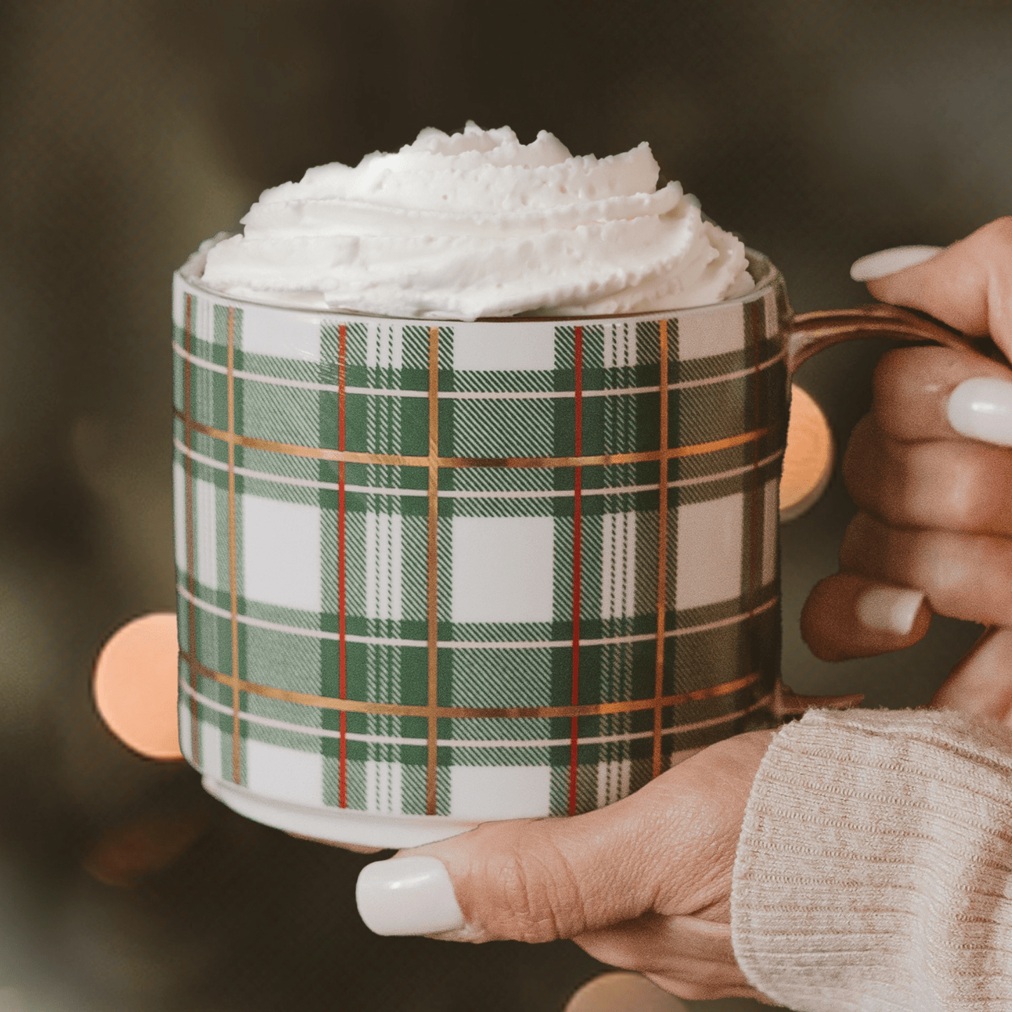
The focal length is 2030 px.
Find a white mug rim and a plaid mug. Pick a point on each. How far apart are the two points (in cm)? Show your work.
White mug rim: pixel (757, 271), depth ≈ 32.2 cm
Plaid mug: pixel (477, 550), depth ≈ 29.0 cm
Gap across the image ≈ 6.2 cm
Depth gap = 32.2 − 29.0 = 3.2 cm
Distance = √(gap across the image² + depth gap²) = √(6.2² + 3.2²) = 7.0 cm
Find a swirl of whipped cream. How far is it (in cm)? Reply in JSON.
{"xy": [482, 236], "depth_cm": 29.4}
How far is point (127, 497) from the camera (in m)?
0.471
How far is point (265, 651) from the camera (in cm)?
30.5
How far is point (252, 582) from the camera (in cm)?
30.3
